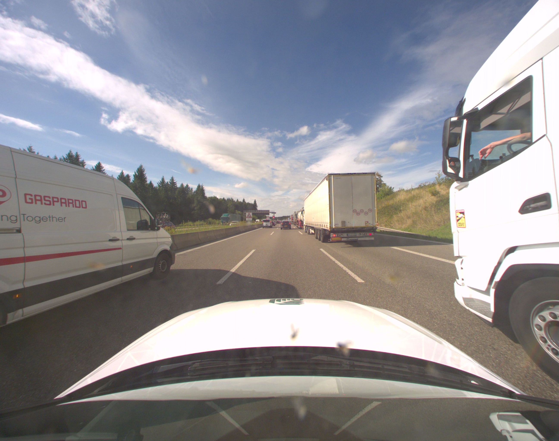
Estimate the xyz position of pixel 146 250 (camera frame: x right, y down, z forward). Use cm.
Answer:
(-329, 75, 502)

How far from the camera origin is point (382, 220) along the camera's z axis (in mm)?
31030

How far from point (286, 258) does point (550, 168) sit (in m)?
7.23

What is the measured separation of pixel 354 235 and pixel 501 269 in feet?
30.9

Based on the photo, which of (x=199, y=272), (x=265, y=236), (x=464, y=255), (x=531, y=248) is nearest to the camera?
(x=531, y=248)

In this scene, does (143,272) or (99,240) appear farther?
(143,272)

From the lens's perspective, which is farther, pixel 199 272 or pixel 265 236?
pixel 265 236

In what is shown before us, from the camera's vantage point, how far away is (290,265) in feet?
23.4

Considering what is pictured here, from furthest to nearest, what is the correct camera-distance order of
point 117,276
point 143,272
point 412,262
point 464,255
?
point 412,262, point 143,272, point 117,276, point 464,255

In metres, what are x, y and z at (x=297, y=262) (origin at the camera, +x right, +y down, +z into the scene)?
(0.51, 1.55, 7.59)

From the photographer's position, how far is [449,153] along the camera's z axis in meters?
2.68

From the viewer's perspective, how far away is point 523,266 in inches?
82.7

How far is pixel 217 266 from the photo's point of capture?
7.11 metres

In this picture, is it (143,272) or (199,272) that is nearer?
(143,272)

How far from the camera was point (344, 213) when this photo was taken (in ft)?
36.9

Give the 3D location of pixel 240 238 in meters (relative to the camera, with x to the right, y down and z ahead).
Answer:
(-3.88, 1.72, 18.74)

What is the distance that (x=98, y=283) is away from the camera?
373cm

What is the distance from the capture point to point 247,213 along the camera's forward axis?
141ft

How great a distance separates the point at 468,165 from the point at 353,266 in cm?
446

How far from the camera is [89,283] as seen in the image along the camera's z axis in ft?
12.0

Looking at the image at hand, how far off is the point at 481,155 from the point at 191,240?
1502 cm

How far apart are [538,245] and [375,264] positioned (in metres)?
5.22

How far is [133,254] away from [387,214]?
32.1 m
